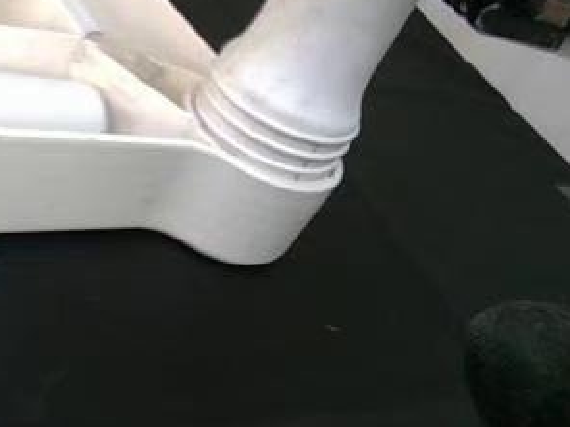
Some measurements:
Tell me how far into the scene the surface at [12, 118] sits, measured from the camera. I need it in centimeters. No need to be exact.
20 centimetres or so.
How far back from the lens is the surface at [395, 262]? I need it in centimeters. No need to be exact.
About 30 centimetres.
Which one is closer up, the surface at [52, 93] or the surface at [14, 387]?
It looks like the surface at [14, 387] is nearer.
